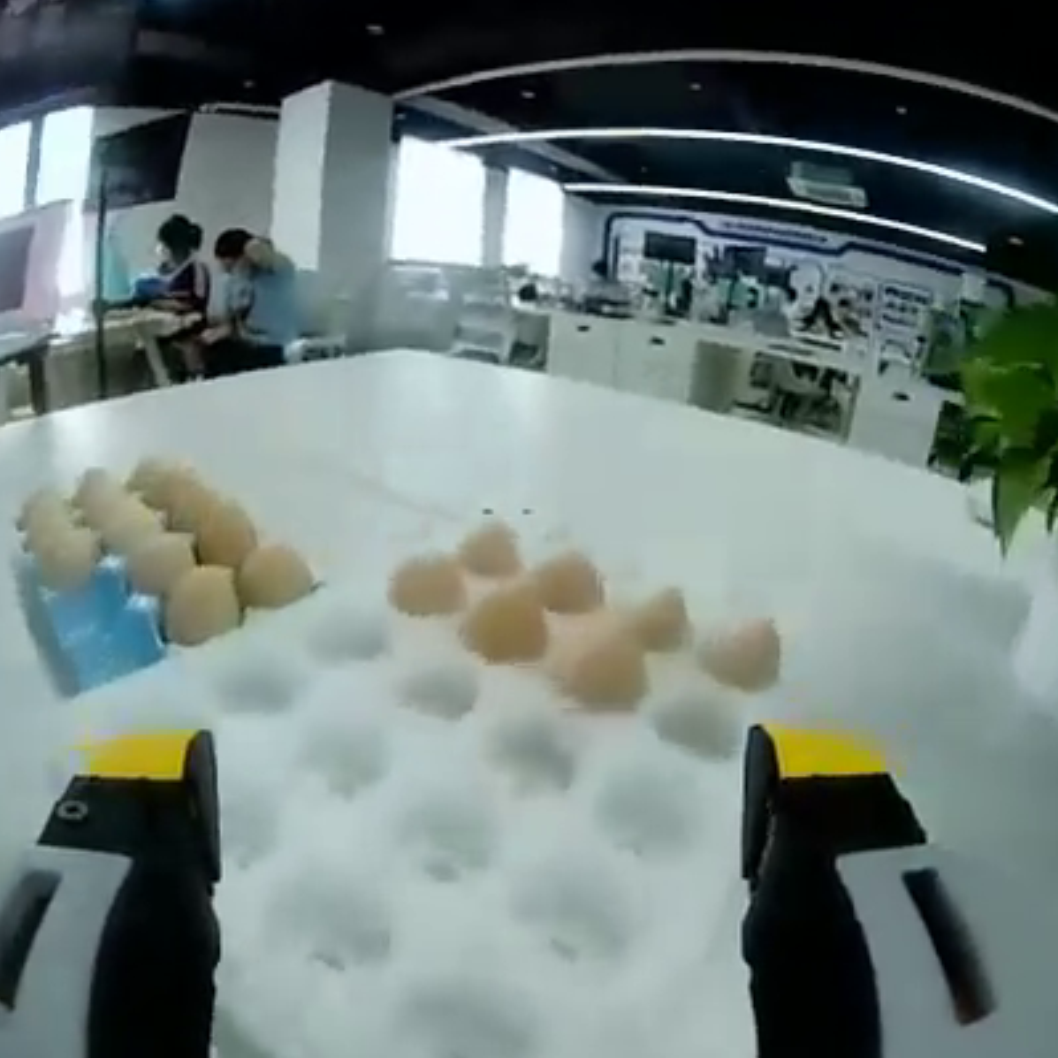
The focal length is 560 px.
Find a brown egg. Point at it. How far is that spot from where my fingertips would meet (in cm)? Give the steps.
Where the fingertips would meet: pixel (526, 700), depth: about 12.8 cm
Brown egg: pixel (428, 587), depth: about 27.1 cm
Ahead = object depth - fingertip depth = 27.1 - 12.8 = 14.3 cm
Right of the fingertips: about -3.7 cm
Down from the fingertips: about 0.1 cm
Total distance = sqrt(ahead^2 + right^2 + down^2) = sqrt(14.3^2 + (-3.7)^2 + 0.1^2) = 14.8 cm
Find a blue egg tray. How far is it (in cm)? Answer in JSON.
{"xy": [96, 632], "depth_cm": 22.3}
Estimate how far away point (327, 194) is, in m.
3.98
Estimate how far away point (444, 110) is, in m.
4.89
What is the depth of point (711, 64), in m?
2.88
